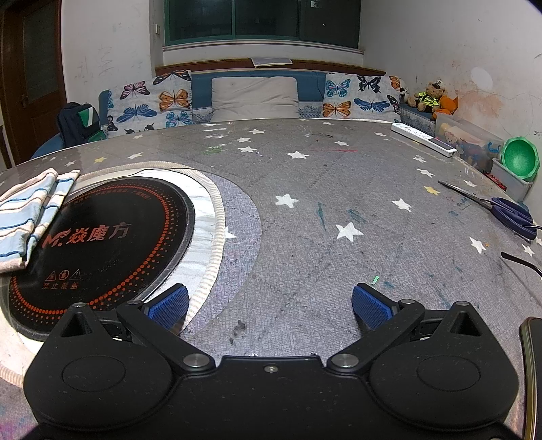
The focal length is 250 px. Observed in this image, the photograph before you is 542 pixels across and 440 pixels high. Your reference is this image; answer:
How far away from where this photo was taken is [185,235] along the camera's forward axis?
0.200 metres

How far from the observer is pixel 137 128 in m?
1.304

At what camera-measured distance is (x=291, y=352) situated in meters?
0.128

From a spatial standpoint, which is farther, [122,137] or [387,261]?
[122,137]

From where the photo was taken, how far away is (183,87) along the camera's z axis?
4.485ft

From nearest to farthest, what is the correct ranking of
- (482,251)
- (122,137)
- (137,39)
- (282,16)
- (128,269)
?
(128,269) → (482,251) → (122,137) → (137,39) → (282,16)

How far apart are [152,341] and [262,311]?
90mm

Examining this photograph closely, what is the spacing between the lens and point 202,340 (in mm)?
131

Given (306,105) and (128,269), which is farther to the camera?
(306,105)

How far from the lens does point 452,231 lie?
21.4 centimetres

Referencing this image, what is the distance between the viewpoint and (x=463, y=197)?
275 mm

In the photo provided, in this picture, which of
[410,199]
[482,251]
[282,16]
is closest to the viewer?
[482,251]

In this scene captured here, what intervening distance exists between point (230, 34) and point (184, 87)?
3.251ft

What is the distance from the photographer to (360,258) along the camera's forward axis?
0.186m

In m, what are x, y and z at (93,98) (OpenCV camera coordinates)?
(-1.373, -1.004, 1.373)

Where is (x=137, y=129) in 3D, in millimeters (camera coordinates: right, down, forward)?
(-831, -615, 1305)

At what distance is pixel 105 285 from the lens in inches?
5.96

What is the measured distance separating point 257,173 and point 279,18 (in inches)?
95.23

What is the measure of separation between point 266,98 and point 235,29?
1.100 meters

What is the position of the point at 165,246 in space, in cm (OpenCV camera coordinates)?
(-8.6, 1.3, 18.9)

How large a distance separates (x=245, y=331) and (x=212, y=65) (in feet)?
6.363

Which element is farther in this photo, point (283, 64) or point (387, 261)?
point (283, 64)

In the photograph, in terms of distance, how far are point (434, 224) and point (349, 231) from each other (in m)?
0.101
